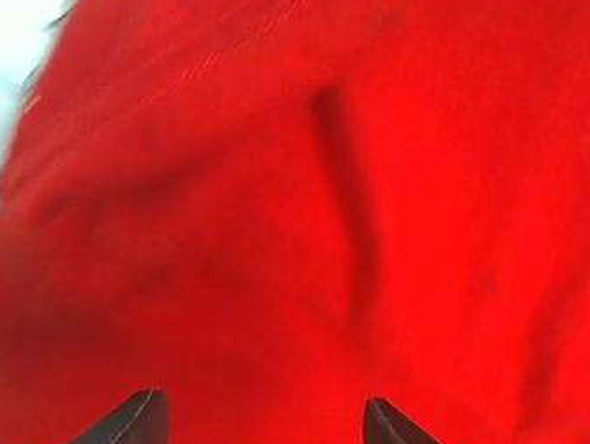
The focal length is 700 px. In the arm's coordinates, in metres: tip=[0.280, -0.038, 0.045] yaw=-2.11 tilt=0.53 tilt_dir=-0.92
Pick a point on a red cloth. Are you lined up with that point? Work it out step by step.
Red cloth: pixel (488, 163)
Spot straight below the gripper: (235, 355)
Offset right in the image ≈ 0.062 m
Offset up in the image ≈ 0.048 m
Image right, in the arm's axes = (cos(yaw), sin(yaw)) = (cos(-2.11), sin(-2.11)) = (-0.513, -0.858)
Image up, in the arm's axes = (-sin(yaw), cos(yaw)) = (0.858, -0.513)
Move = offset right × image right + offset up × image up = 0.062 × (-0.513, -0.858) + 0.048 × (0.858, -0.513) = (0.009, -0.078) m
Target = tip + move = (0.280, -0.038) + (0.009, -0.078) = (0.289, -0.116) m
Distance to move = √(0.009² + (-0.078)²) = 0.079 m
Lined up (within 0.02 m)? 0.079 ≥ 0.02, so no
